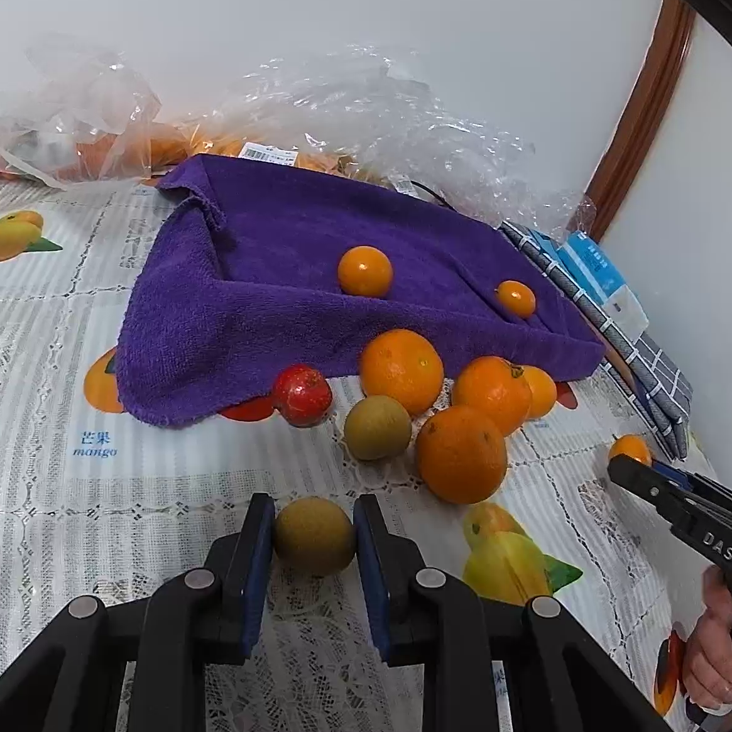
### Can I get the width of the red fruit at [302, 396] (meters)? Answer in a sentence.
To fit around the red fruit at [302, 396], the fingers should spread 0.024 m.

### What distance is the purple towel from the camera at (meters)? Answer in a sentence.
The picture puts the purple towel at a depth of 0.234 m.

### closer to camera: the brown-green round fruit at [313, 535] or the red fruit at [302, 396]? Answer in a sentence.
Of the brown-green round fruit at [313, 535] and the red fruit at [302, 396], the camera is closer to the brown-green round fruit.

